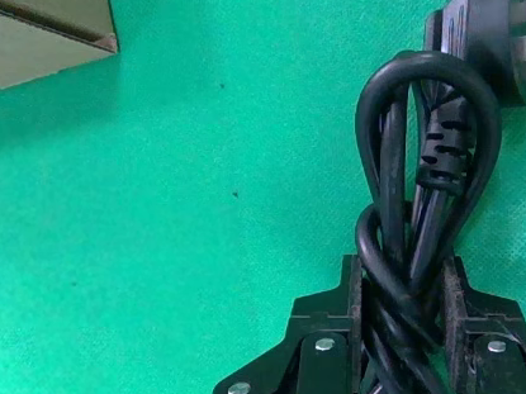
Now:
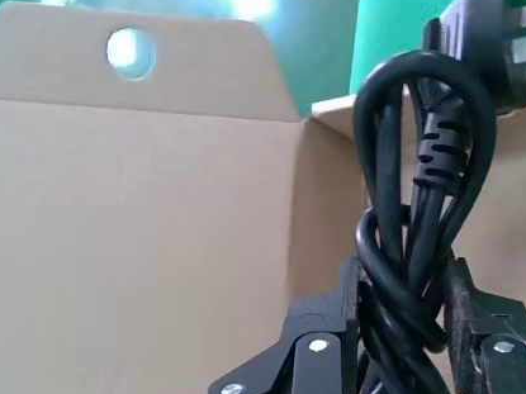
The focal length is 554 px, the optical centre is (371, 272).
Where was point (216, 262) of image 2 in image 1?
out of view
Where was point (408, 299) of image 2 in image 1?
moved
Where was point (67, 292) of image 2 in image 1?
out of view
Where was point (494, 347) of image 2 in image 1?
on the gripper
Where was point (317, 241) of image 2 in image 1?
out of view
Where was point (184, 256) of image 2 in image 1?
out of view
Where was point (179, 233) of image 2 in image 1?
out of view
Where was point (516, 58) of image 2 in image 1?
moved
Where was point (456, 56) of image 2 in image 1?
moved
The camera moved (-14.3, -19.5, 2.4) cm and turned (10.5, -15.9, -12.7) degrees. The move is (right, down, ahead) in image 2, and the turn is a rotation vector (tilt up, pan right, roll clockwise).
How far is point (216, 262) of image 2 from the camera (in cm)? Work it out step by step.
Match in image 1: out of view, so can't triangulate
Estimated depth ≈ 27.2 cm
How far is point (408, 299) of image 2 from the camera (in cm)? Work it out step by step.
Match in image 1: it moved, so can't triangulate
Estimated depth ≈ 14.8 cm
